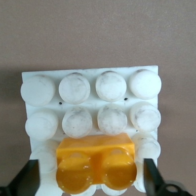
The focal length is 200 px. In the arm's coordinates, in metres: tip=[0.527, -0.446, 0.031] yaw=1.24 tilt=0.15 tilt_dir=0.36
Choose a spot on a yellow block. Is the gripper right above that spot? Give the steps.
Yellow block: pixel (95, 162)
Where the gripper would land: (91, 164)
Gap right in the image ≈ 0.003 m
Gap up in the image ≈ 0.010 m
Image right, in the arm's axes = (cos(yaw), sin(yaw)) = (cos(1.24), sin(1.24)) = (0.325, 0.946)
Image up, in the arm's axes = (-sin(yaw), cos(yaw)) = (-0.946, 0.325)
Move = gap right × image right + gap up × image up = 0.003 × (0.325, 0.946) + 0.010 × (-0.946, 0.325) = (-0.008, 0.006) m
Target = tip + move = (0.527, -0.446) + (-0.008, 0.006) = (0.519, -0.440) m
Distance to move = √((-0.008)² + 0.006²) = 0.010 m
Lined up (within 0.02 m)? 0.010 < 0.02, so yes
